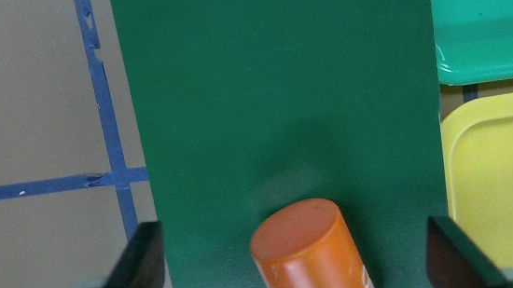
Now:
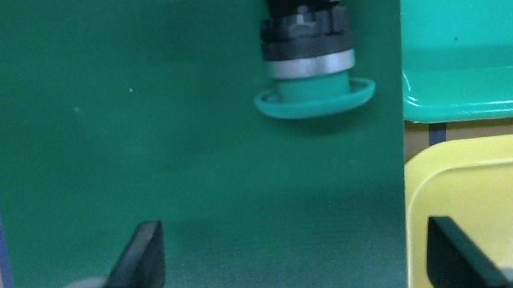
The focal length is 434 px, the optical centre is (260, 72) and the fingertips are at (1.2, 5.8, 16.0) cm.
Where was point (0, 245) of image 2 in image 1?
[124, 207]
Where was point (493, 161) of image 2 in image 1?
out of view
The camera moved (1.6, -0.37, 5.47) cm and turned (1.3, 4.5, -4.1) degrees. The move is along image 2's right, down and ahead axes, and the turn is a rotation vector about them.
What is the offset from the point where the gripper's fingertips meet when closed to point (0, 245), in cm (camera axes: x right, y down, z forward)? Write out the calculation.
Match in image 1: (124, 207)
Lens distortion: small
Corrected for the turn = (124, 207) rotated by (-1.3, -4.5, 4.1) degrees = (74, 210)
Shift in x = 74 − 0 = 74 px
Pixels from centre = 74 − 260 = -186 px
Depth = (focal length × move right − pixels from centre × move ahead) / shift = (434 × 1.6 − (-186) × 5.47) / 74 = (694.4 − (-1017.42)) / 74 = 1711.82 / 74 = 23.1 cm
Right of the camera = (x − centre x) × depth / focal length = (0 − 260) × 23.1 / 434 = -13.8 cm
Down from the camera = (y − centre y) × depth / focal length = (245 − 72) × 23.1 / 434 = 9.2 cm
From the fingertips = (right, down, depth) − fingertips = (-13.8, 9.2, 23.1) − (1.2, 5.8, 16.0) = (-15.0, 3.4, 7.1) cm
Between the fingers? no
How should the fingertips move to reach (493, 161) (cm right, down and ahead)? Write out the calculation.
Match in image 1: out of view, so can't triangulate
Depth ≈ 21.1 cm
Right of the camera = (x − centre x) × depth / focal length = (493 − 260) × 21.1 / 434 = 11.3 cm
Down from the camera = (y − centre y) × depth / focal length = (161 − 72) × 21.1 / 434 = 4.3 cm
From the fingertips = (right, down, depth) − fingertips = (11.3, 4.3, 21.1) − (1.2, 5.8, 16.0) = (10.1, -1.5, 5.1) cm
Between the fingers? no
